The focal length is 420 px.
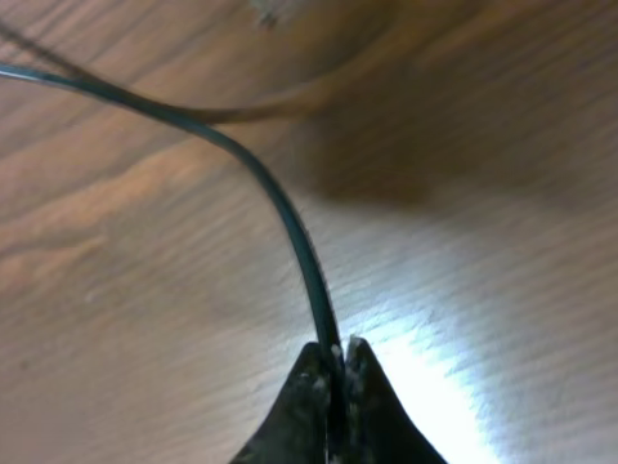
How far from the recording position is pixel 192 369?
0.589 ft

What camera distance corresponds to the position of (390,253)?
153mm

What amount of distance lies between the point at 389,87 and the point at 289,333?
10.0 centimetres

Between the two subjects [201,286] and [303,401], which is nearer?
[303,401]

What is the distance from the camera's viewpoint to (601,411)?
14.5 cm

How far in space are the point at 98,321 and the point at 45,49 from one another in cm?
11.5

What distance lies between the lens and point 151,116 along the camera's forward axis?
16.5cm

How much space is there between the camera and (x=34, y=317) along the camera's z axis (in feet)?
0.636

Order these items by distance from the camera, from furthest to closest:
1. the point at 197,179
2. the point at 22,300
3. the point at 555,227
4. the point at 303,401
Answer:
the point at 22,300 → the point at 197,179 → the point at 555,227 → the point at 303,401

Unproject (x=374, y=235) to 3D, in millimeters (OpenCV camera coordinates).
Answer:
(24, 1, 153)

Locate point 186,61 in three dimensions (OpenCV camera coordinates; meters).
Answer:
(-0.046, -0.064, 0.158)

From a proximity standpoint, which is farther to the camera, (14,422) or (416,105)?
(14,422)

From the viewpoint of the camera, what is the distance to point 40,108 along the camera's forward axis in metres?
0.176

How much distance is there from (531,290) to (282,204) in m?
0.095

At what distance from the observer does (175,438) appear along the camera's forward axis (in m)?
0.188

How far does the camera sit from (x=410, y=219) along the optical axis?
5.87 inches

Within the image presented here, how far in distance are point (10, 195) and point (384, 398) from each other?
0.623 ft

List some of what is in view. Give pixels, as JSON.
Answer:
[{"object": "black cord", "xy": [298, 239]}]
